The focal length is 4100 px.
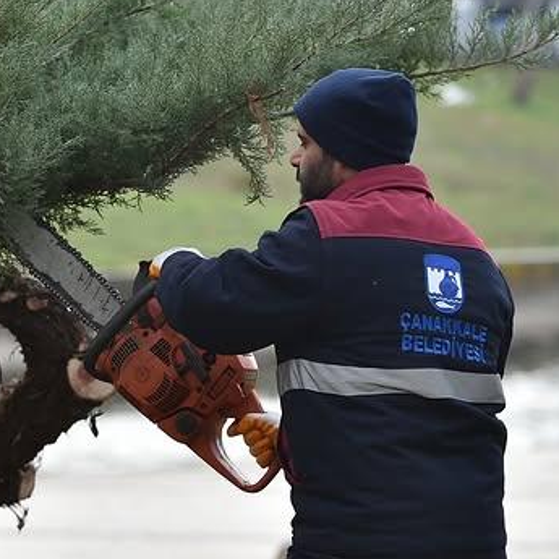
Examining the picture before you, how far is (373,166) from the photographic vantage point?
7.34 m

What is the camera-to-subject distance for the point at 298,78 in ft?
25.7

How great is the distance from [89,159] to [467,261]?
0.84 m

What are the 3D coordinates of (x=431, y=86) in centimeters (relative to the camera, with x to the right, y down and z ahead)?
(33, -42, 893)

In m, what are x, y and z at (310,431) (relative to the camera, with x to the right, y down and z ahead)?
(0.05, 0.26, 7.03)

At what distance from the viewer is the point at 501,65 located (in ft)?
28.8

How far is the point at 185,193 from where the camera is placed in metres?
45.1

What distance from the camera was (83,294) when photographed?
785 centimetres

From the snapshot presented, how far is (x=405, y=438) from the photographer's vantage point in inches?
274

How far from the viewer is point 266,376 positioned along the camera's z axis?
1223 inches

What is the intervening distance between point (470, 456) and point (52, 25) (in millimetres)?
1088

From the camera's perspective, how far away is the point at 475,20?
338 inches

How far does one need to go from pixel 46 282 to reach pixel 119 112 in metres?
0.46

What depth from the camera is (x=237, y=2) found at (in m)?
8.26

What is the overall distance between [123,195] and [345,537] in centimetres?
136

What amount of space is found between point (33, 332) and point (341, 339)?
4.46 ft

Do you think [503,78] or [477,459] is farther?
[503,78]

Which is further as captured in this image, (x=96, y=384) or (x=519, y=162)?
(x=519, y=162)

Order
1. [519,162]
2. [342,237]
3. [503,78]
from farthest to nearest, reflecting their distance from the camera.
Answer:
[503,78] > [519,162] > [342,237]

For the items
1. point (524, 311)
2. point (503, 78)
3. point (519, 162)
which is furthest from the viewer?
point (503, 78)

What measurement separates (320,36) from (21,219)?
0.75 metres

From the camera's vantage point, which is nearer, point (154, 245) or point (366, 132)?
point (366, 132)

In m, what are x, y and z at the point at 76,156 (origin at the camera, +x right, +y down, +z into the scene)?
(-0.38, -0.23, 7.69)
